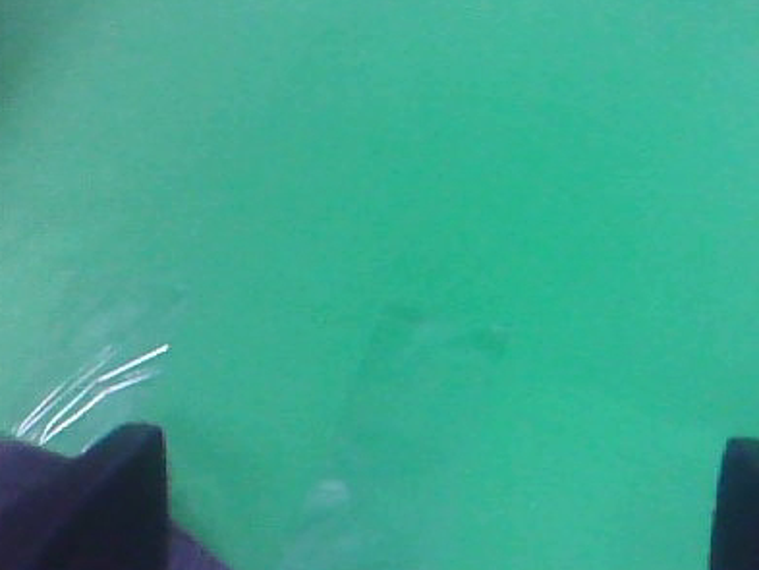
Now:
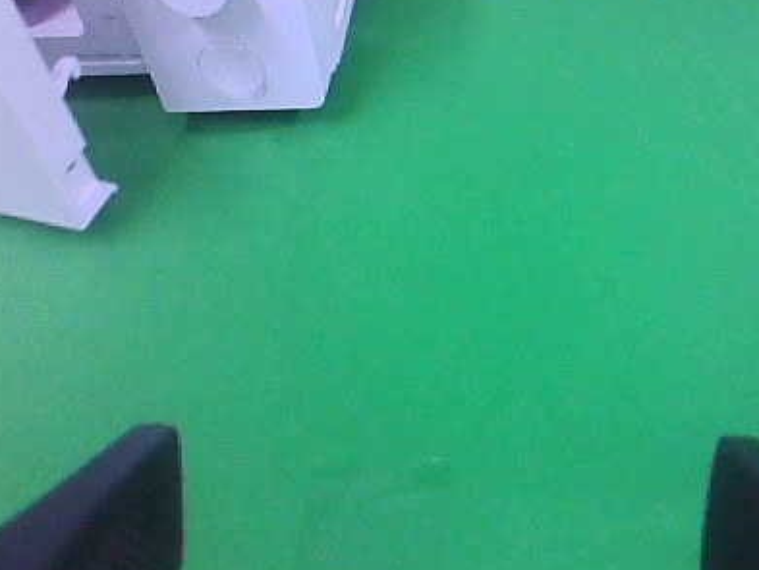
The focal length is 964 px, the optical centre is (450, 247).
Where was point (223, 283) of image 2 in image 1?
[339, 94]
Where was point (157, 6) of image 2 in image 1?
out of view
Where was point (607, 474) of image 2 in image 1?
[647, 381]
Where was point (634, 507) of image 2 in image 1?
[662, 417]
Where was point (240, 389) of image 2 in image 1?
[336, 207]
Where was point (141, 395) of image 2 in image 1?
[247, 187]
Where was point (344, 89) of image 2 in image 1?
out of view
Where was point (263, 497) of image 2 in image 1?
[338, 315]
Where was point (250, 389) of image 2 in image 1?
[345, 209]
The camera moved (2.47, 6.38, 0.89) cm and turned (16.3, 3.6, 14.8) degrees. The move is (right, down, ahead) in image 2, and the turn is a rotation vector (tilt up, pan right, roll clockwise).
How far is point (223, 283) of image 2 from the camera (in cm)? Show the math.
Same point in image 1: (339, 94)
Lens distortion: small
Corrected for the turn = (339, 94) rotated by (-16.3, -3.6, -14.8) degrees = (277, 409)
Parallax in y = 409 - 283 = 126 px
Pixels from centre = 409 - 247 = 162 px
Depth = (focal length * move down - pixels from centre * move ahead) / parallax = (964 * 6.38 - 162 * 0.89) / 126 = (6150.32 - 144.18) / 126 = 6006.14 / 126 = 47.7 cm
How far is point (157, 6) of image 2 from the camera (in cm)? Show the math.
Same point in image 1: out of view, so can't triangulate
Depth by eye ≈ 48.3 cm
